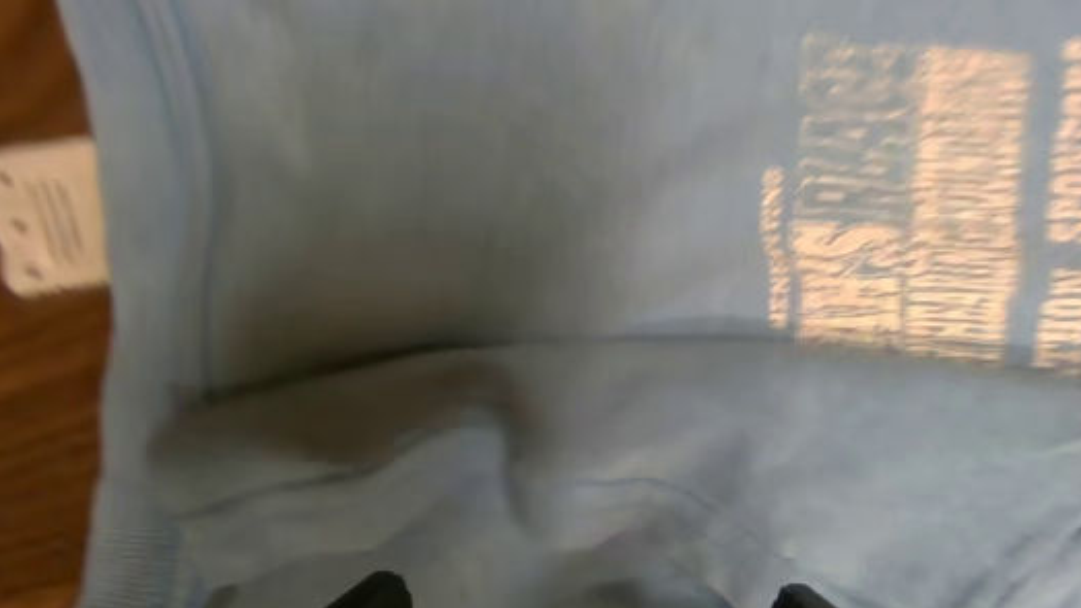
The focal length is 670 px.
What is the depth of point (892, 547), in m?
0.15
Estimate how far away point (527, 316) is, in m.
0.14
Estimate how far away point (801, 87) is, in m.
0.14
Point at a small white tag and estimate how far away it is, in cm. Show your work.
Location: (40, 213)
Endpoints: (26, 142), (52, 292)
Size in pixels = √((52 − 26)² + (292 − 142)²) = 152 px
Actual size ≈ 2.8 cm
Distance = focal length × actual size ÷ size in pixels = 670 × 2.8 ÷ 152 = 12.3 cm
